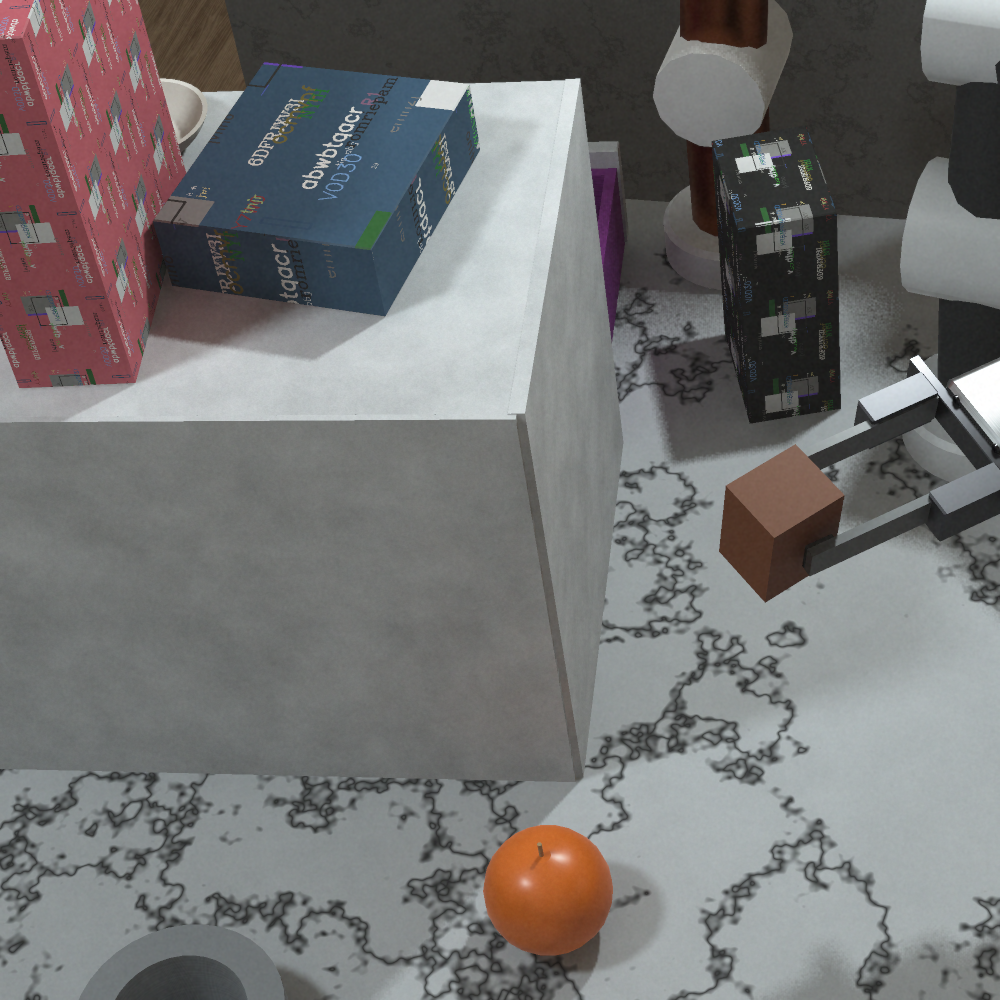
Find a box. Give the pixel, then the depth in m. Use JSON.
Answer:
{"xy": [778, 273], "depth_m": 1.406}

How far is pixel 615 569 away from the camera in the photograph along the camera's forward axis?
1419 mm

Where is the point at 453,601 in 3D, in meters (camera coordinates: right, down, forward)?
(-0.025, 0.055, 1.199)

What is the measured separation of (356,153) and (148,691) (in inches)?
13.43

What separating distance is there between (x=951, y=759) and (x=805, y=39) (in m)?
0.705

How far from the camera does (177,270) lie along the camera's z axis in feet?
3.907

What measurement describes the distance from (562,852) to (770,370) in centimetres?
41.5

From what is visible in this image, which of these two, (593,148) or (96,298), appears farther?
(593,148)

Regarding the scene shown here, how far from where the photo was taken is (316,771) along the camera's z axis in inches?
52.28

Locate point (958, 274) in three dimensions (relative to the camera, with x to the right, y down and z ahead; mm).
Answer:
(275, -135, 1323)

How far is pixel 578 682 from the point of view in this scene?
128.4 cm

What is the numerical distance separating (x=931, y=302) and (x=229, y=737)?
598mm

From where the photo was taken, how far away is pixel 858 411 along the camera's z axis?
109.9 cm

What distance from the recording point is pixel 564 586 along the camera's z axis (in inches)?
48.37

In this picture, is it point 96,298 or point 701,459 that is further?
point 701,459

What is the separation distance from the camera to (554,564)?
46.93 inches

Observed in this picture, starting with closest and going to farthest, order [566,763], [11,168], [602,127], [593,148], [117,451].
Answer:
[11,168]
[117,451]
[566,763]
[593,148]
[602,127]

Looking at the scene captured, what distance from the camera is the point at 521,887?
1.183 metres
